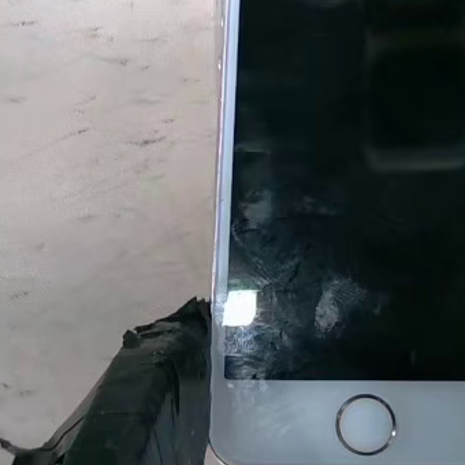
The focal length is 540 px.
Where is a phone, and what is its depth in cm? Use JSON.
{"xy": [364, 337], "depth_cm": 9.5}
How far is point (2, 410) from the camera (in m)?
0.116
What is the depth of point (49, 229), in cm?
11.7
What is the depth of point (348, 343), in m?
0.095
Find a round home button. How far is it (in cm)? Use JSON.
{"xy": [364, 420], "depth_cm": 9.3}
